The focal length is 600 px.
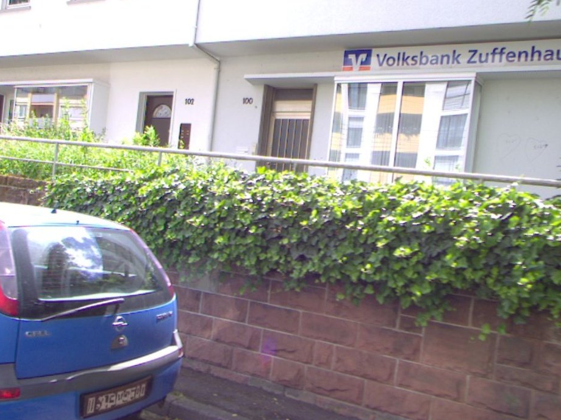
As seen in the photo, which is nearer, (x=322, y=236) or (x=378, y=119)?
(x=322, y=236)

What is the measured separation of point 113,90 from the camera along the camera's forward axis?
14660mm

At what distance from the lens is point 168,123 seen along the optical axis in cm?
1401

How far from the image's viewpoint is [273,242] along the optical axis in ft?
15.5

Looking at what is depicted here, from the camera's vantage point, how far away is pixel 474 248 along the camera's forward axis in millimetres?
3913

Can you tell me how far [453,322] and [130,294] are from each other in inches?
86.5

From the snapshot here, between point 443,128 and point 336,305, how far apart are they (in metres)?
6.71

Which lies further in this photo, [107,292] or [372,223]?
[372,223]

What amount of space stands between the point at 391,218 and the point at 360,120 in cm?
729

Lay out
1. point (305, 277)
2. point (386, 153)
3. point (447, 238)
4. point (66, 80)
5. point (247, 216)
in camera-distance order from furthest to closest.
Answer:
point (66, 80) → point (386, 153) → point (247, 216) → point (305, 277) → point (447, 238)

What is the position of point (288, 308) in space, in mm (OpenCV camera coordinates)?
(64, 773, 4859)

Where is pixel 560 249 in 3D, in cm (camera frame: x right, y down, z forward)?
(171, 24, 367)

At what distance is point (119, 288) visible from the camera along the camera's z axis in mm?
3879

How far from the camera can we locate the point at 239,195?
501cm

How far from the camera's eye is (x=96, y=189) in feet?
19.0

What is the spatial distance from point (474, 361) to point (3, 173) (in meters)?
6.14

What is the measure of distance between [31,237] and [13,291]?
433 mm

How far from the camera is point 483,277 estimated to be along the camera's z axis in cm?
387

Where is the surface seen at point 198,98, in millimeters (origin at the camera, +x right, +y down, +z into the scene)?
(-1783, -2331, 13280)

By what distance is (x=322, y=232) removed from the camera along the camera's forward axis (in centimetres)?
453

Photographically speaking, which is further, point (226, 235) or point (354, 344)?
point (226, 235)

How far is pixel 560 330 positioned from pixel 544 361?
221 mm

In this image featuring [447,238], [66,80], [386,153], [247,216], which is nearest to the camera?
[447,238]
